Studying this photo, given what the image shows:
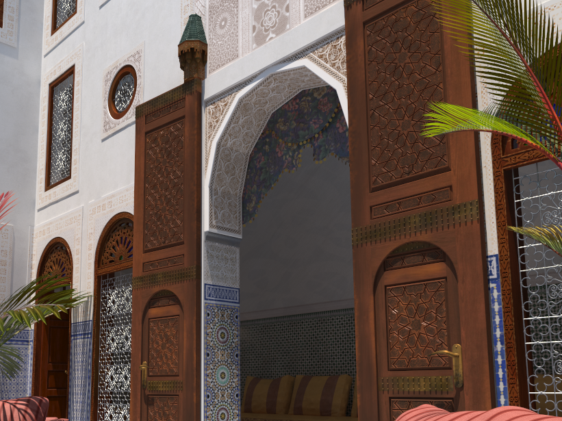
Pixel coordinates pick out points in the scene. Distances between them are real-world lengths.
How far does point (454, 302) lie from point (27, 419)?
7.61 feet

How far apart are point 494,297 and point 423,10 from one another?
1.22 metres

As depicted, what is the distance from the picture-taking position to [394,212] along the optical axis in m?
2.51

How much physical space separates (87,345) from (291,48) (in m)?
2.47

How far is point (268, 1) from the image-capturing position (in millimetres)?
3437

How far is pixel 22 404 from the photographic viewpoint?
313 cm

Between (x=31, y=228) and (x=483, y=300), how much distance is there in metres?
4.07

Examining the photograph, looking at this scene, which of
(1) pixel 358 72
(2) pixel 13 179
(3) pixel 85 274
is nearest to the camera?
(1) pixel 358 72

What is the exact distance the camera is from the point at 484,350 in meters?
2.12

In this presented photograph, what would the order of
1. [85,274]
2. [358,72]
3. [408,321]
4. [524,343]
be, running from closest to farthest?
[524,343]
[408,321]
[358,72]
[85,274]

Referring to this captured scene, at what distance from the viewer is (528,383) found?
2081 millimetres

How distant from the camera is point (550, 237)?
139cm

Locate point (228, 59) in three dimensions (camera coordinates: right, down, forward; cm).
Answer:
(-31, -85, 359)

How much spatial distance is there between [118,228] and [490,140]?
8.72 feet

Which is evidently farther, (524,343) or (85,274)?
(85,274)

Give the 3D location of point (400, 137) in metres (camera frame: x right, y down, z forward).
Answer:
(0.49, -0.30, 2.58)

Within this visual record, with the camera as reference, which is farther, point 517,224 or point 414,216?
point 414,216

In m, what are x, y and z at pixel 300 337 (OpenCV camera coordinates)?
(0.20, 1.25, 5.81)

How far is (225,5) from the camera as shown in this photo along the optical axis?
3709mm

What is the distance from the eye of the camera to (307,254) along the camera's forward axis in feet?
19.6

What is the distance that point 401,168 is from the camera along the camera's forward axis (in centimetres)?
254

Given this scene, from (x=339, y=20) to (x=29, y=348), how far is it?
11.8 ft
